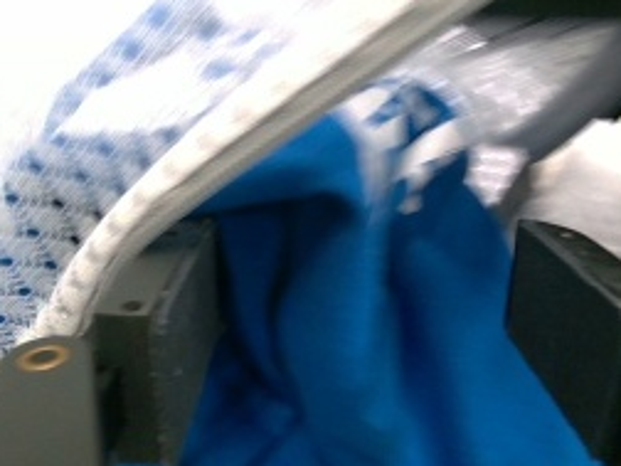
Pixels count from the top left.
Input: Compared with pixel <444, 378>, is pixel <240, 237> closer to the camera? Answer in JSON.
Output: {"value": true}
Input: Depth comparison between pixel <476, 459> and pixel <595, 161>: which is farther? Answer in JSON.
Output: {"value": "pixel <595, 161>"}
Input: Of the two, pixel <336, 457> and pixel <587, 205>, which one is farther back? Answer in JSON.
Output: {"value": "pixel <587, 205>"}
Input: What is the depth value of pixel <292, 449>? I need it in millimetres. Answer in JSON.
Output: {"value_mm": 135}
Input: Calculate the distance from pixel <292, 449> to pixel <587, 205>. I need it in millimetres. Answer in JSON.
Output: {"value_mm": 201}
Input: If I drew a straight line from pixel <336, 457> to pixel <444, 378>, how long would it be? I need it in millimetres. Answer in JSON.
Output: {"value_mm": 51}
